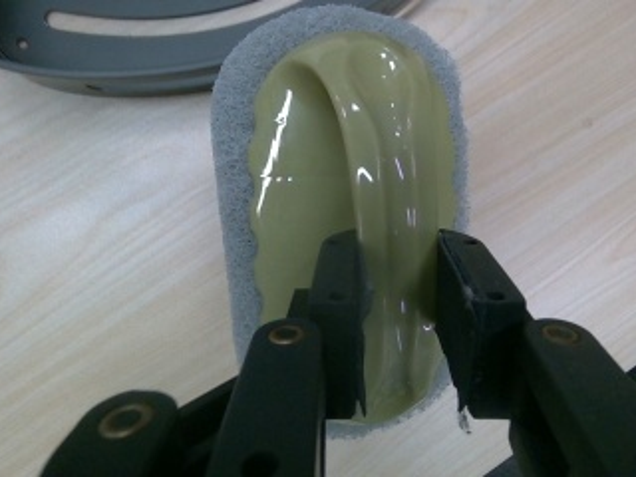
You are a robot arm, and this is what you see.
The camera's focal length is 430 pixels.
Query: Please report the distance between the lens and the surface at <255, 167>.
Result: About 13.8 centimeters
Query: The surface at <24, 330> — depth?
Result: About 22.0 centimeters
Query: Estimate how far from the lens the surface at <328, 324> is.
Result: About 7.5 centimeters
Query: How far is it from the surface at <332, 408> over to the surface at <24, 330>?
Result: About 20.2 centimeters
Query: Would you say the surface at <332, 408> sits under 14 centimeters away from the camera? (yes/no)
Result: Yes
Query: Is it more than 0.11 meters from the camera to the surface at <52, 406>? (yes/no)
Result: Yes
